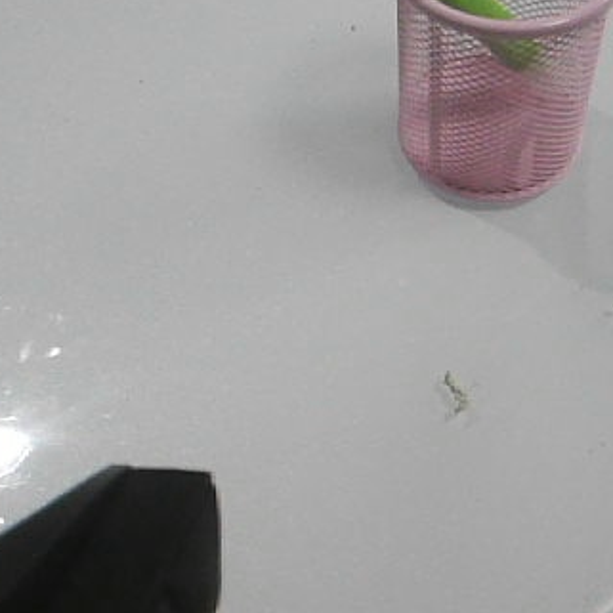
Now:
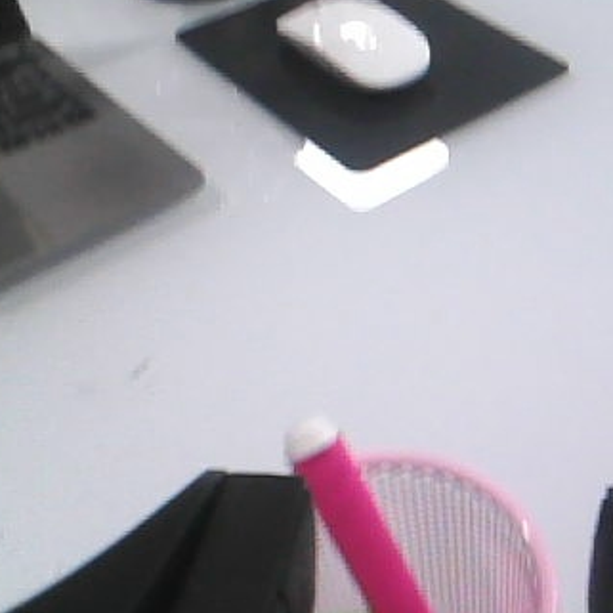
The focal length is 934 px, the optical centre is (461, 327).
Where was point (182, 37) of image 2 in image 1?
out of view
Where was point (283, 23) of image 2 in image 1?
out of view
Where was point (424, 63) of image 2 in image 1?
out of view
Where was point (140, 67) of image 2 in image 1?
out of view
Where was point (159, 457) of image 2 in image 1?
out of view
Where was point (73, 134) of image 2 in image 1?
out of view
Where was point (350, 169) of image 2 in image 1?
out of view
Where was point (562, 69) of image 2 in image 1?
out of view
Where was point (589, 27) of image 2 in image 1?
out of view
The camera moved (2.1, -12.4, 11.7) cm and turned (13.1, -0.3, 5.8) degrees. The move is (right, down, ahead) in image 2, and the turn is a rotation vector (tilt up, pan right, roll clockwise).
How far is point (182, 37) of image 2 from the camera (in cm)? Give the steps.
Same point in image 1: out of view, so can't triangulate
Estimated depth ≈ 59.9 cm
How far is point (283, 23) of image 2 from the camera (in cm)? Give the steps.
Same point in image 1: out of view, so can't triangulate
Estimated depth ≈ 56.8 cm
